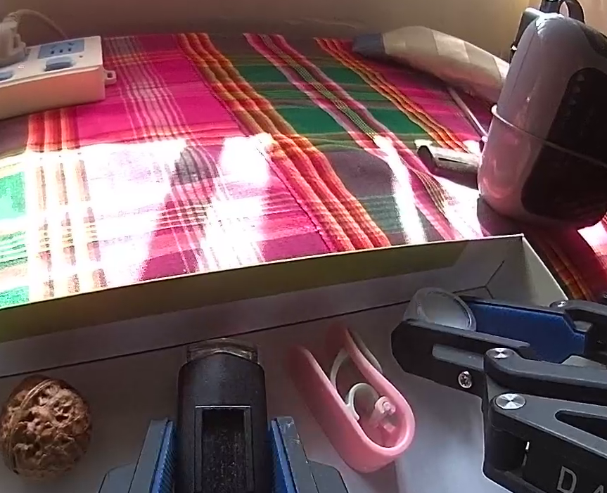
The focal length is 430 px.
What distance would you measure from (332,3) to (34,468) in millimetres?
506

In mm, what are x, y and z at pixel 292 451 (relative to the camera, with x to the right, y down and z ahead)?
(-1, 48, 95)

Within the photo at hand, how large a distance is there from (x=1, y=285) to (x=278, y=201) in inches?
5.17

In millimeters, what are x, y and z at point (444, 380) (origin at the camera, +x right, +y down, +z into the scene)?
(45, 40, 127)

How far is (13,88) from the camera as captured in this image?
21.6 centimetres

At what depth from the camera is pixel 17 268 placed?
147 mm

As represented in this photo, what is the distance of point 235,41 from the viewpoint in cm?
37.5

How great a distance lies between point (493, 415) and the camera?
0.261 feet

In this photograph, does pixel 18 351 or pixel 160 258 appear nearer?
pixel 18 351

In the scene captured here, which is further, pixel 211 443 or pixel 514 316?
pixel 514 316

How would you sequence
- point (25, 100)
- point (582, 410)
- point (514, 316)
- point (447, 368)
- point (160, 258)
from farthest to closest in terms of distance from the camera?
point (25, 100) > point (160, 258) > point (514, 316) > point (447, 368) > point (582, 410)

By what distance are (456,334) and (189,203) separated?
0.421 ft

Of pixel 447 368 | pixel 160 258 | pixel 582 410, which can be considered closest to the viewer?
pixel 582 410

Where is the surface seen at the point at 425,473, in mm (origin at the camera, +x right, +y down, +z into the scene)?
(45, 74, 129)

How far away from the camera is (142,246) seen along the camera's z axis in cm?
16.9

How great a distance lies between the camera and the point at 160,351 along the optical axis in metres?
0.135

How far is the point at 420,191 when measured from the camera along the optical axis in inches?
9.74

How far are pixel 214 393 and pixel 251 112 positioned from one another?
0.210 metres

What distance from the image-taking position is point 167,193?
0.643ft

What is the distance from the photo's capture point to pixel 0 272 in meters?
0.143

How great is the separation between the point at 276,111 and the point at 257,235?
0.127 meters

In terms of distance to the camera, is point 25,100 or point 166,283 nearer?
point 166,283

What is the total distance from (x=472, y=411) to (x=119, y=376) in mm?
130
